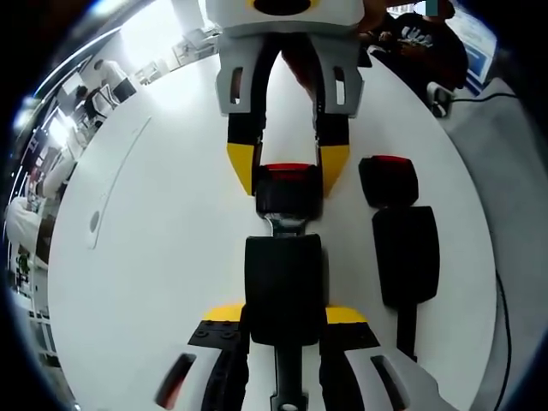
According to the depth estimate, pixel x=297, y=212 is 133 mm from the camera.
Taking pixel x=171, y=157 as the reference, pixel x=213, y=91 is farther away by 58 mm.
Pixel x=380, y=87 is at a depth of 219 mm.
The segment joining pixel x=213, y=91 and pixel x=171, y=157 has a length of 163 mm.
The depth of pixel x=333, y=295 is 120 mm.
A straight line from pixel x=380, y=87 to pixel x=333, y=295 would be 328 mm long.
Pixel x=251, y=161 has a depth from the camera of 130 mm.
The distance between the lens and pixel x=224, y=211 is 154 mm.
